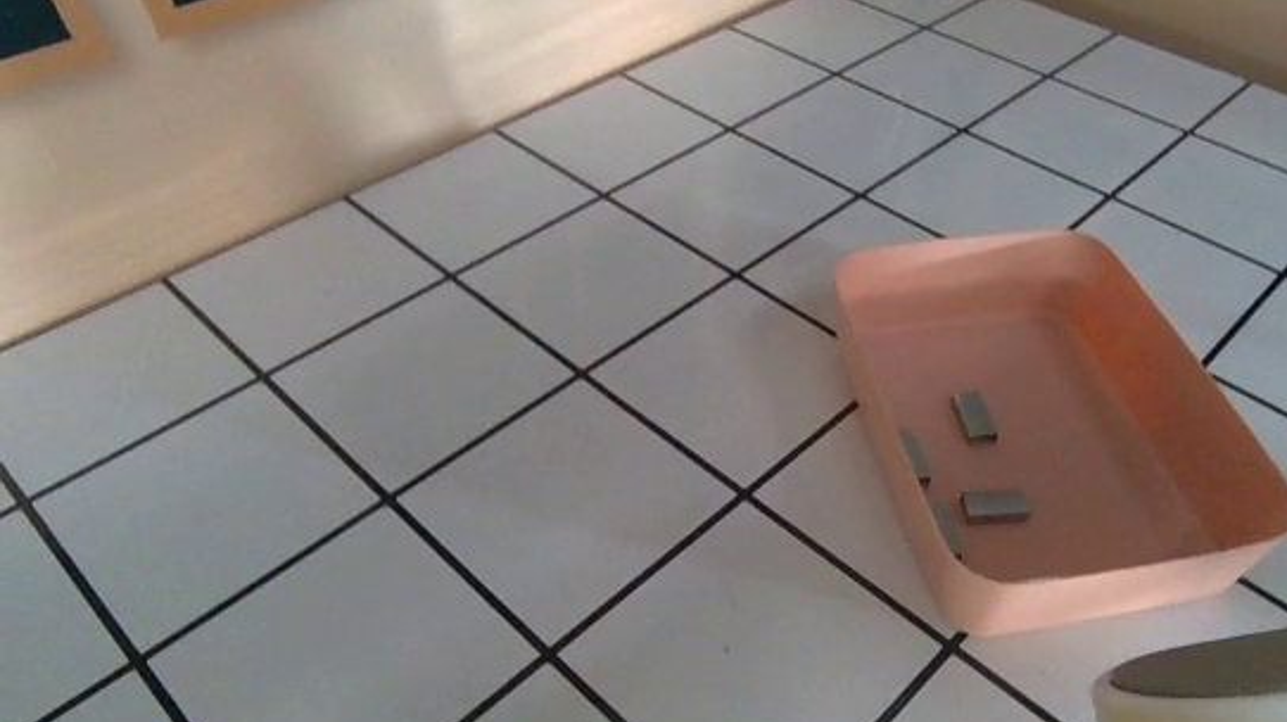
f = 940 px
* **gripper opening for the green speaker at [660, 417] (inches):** not found
